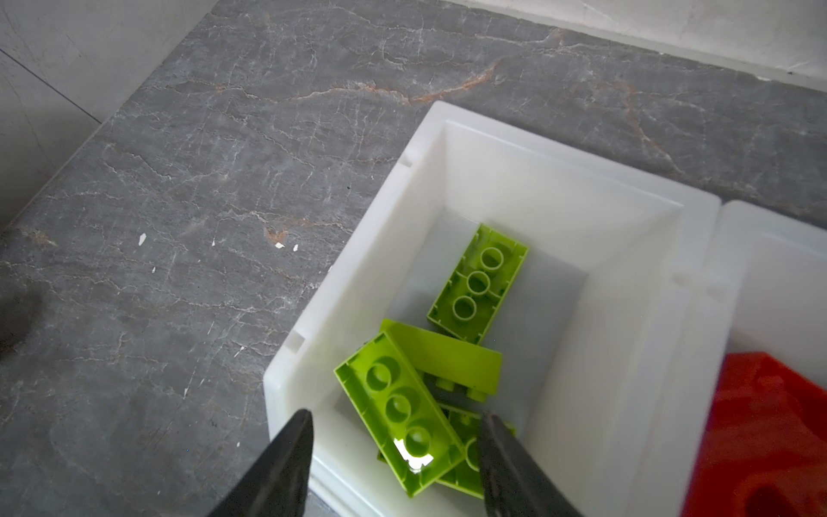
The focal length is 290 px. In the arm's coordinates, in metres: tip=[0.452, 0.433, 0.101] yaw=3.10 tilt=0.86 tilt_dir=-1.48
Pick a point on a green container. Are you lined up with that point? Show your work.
Green container: pixel (536, 179)
Going straight down, the gripper lands at: (408, 411)
Gap right in the picture ≈ 0.066 m
Gap up in the picture ≈ 0.094 m
Picture right, in the arm's axes = (cos(yaw), sin(yaw)) = (cos(3.10), sin(3.10)) = (-0.999, 0.042)
Picture up, in the arm's axes = (-sin(yaw), cos(yaw)) = (-0.042, -0.999)
Move = gap right · picture right + gap up · picture up = 0.066 · (-0.999, 0.042) + 0.094 · (-0.042, -0.999) = (-0.070, -0.091) m
Goal = tip + move = (0.452, 0.433) + (-0.070, -0.091) = (0.382, 0.342) m
Distance to move = √((-0.070)² + (-0.091)²) = 0.115 m
Lined up (within 0.02 m)? 0.115 ≥ 0.02, so no
